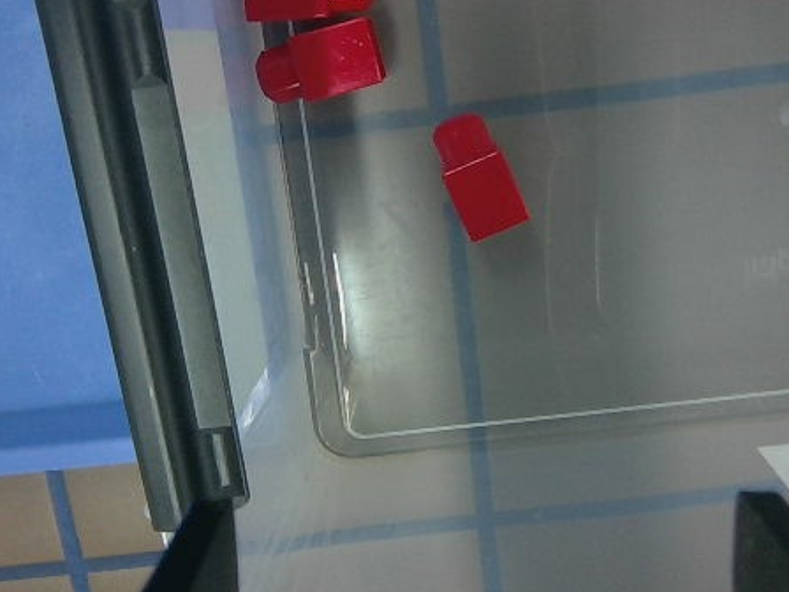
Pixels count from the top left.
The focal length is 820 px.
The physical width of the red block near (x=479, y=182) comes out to 30 mm.
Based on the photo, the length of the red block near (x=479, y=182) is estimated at 60 mm.
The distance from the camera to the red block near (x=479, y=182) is 387 mm.
